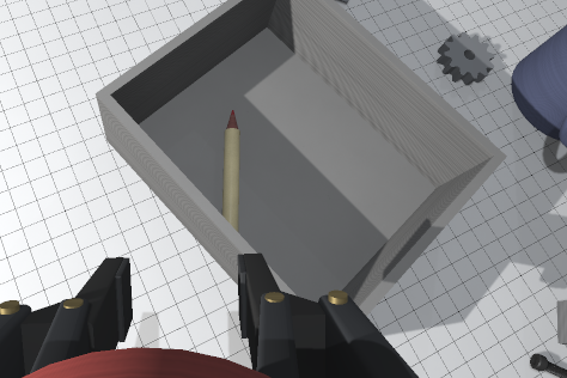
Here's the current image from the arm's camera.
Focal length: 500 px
Operator: What lateral offset separates the gear from the gripper's fingertips?
A. left by 193mm
B. right by 193mm
Robot: B
Operator: Which direction, left or right, aligns the end effector with the pen?
A. left
B. right
Robot: B
Operator: you need to point at the bin seen at (x=306, y=140) - up or down in your camera picture?
A. down
B. up
Robot: B
Operator: By how much should the gripper move forward to bring its tips level with the point at (x=348, y=47)?
A. 86mm
B. 161mm
C. 45mm
D. 24mm
Robot: B
Operator: Relative to my gripper, is the bin seen at (x=306, y=140) on the left or the right?
A. left
B. right
Robot: B
